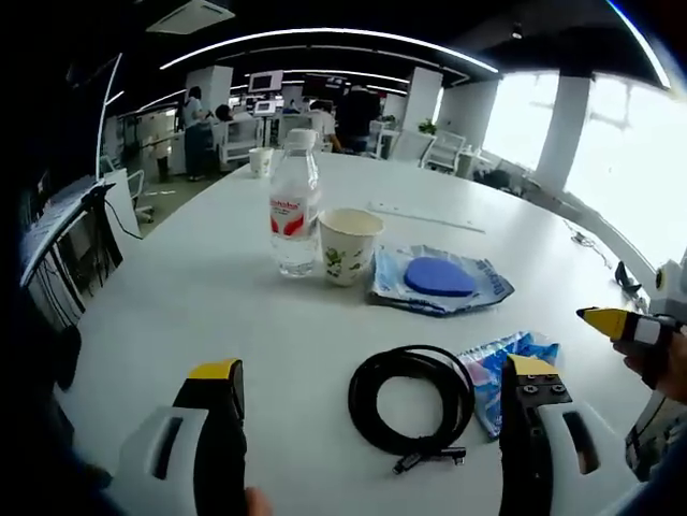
1. Give me the range from the camera to point [353, 171].
(A) 136.6 cm
(B) 256.2 cm
(C) 72.9 cm
C
2. If I drew a straight line from the round white table at [193, 302] to the crinkled bag at [488, 285], how long would it be?
(A) 27.6 cm
(B) 60.6 cm
(C) 18.6 cm
(D) 40.9 cm
D
3. Tell me the distance from the viewpoint to the crinkled bag at [488, 285].
(A) 19.2 cm
(B) 30.9 cm
B
4. Please tell me the depth of the paper cup at [349, 246] as seen from the camera.
(A) 24.2 cm
(B) 50.6 cm
A
5. Compute the depth of the round white table at [193, 302] in camera coordinates.
(A) 33.9 cm
(B) 21.7 cm
(C) 53.1 cm
B
